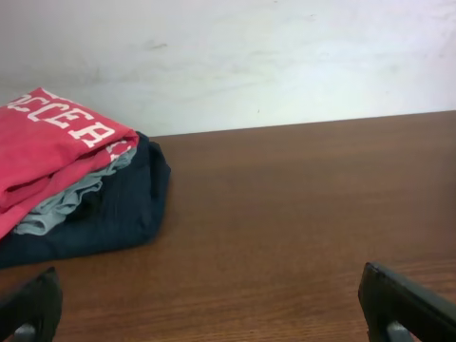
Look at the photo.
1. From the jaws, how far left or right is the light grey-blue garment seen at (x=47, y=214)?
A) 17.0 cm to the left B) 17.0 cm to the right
A
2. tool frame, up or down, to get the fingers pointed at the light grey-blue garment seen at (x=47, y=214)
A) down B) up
A
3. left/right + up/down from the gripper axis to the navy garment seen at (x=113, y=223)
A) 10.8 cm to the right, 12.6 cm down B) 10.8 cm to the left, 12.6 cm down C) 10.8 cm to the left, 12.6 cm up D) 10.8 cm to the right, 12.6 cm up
B
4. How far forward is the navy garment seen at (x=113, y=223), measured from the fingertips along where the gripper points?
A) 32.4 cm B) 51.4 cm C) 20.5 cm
C
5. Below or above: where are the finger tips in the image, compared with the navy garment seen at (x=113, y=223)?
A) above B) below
B
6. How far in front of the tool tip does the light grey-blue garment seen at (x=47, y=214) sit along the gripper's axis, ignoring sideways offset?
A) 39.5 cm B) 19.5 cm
B
